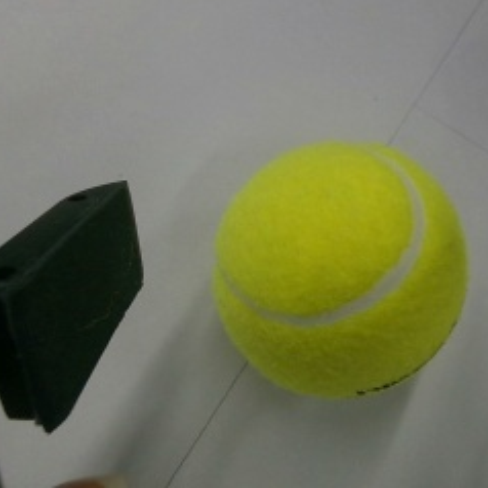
Input: Quick one: is the tennis ball at <341, 269> under 140 mm wide? Write 1 for yes and 0 for no.
Output: 1
Input: depth of the tennis ball at <341, 269>
Report lengths in millimetres. Roughly is fine. Digits only.
Output: 89
